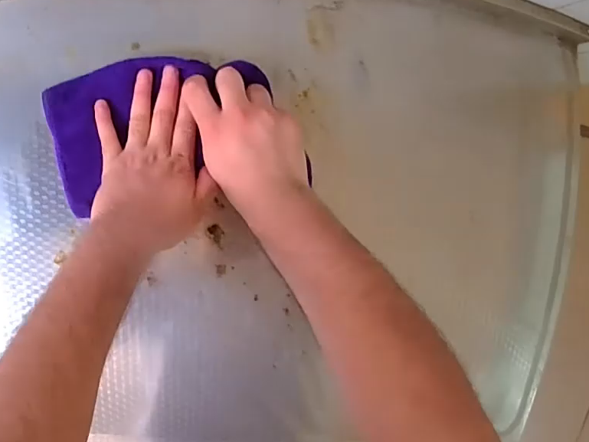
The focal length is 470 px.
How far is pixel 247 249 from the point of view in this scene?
18.70 inches

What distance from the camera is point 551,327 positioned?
1.871 feet

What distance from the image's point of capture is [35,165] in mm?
426

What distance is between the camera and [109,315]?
12.36 inches

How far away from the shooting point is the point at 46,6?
1.316 feet

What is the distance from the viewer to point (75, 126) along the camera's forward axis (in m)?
0.416

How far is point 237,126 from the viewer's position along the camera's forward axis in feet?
1.298

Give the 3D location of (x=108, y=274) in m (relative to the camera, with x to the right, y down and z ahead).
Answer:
(-0.135, 0.038, 0.324)

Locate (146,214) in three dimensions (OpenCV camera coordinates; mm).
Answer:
(-123, -7, 382)

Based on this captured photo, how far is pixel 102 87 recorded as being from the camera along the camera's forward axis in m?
0.418

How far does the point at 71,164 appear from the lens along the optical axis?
1.398 feet
